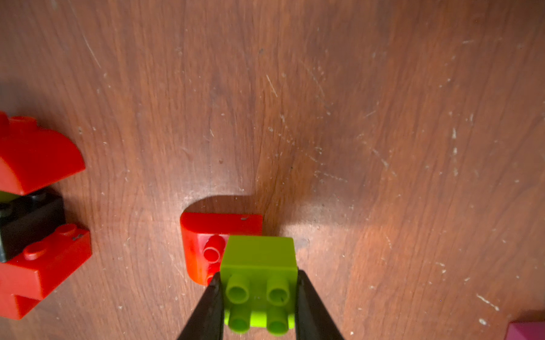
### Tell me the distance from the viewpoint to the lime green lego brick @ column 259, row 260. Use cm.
8.9 cm

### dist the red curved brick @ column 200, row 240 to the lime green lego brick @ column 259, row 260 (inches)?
1.4 in

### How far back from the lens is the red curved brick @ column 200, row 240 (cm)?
10.6 cm

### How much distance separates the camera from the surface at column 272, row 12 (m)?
0.090 m

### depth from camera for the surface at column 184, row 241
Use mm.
112 mm

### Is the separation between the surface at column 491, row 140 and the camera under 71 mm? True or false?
False

